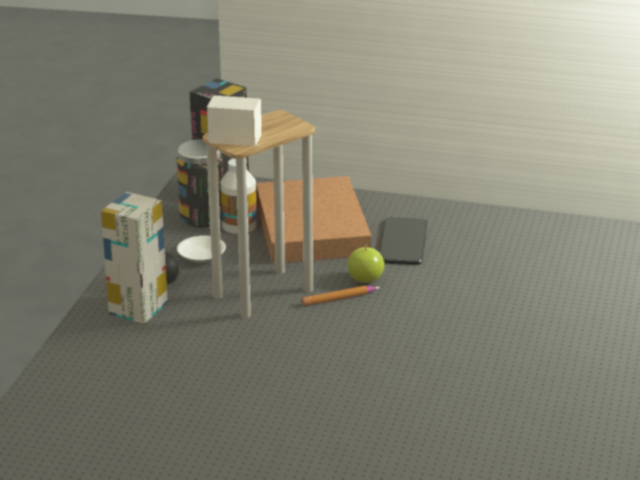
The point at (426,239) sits 2.8m from the camera.
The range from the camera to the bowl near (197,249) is 2.8m.
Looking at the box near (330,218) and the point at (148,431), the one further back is the box near (330,218).
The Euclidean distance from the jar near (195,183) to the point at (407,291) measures 0.4m.
